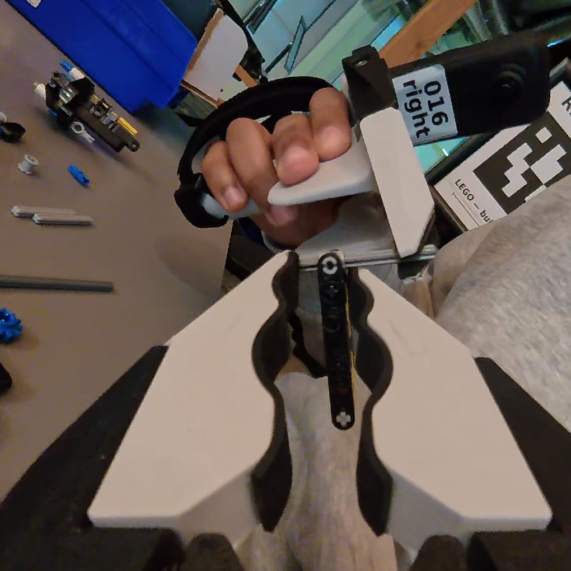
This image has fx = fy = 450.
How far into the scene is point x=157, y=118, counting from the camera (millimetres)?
571 millimetres.

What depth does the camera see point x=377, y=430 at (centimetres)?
7.5 centimetres.

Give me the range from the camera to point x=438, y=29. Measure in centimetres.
264.9 centimetres.

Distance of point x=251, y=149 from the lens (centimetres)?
21.3 centimetres.

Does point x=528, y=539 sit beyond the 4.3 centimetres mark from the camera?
Yep.

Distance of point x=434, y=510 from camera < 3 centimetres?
Nope.

